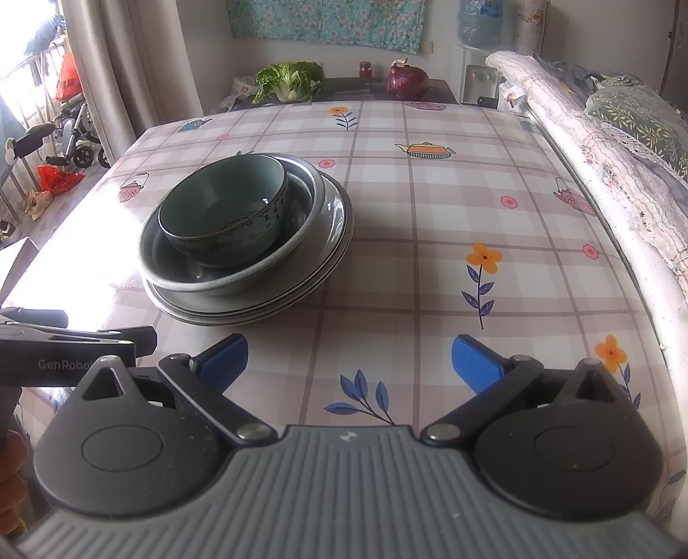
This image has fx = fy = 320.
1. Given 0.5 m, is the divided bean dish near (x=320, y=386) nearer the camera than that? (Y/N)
I don't see a divided bean dish.
2. Roughly how far is the plates near (x=331, y=254) from the surface at (x=214, y=310) in the actual scene?
About 0.093 m.
